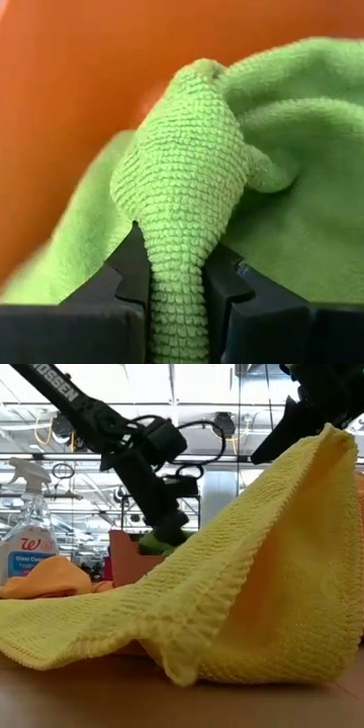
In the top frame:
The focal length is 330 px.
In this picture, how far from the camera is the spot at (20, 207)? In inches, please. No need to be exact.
6 in.

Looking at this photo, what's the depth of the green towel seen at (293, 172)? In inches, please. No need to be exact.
5 in.

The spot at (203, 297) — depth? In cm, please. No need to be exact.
8 cm.

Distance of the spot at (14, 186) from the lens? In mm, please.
154 mm.

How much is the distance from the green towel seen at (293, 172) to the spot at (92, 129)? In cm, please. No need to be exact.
13 cm.

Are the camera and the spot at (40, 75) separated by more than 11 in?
No.

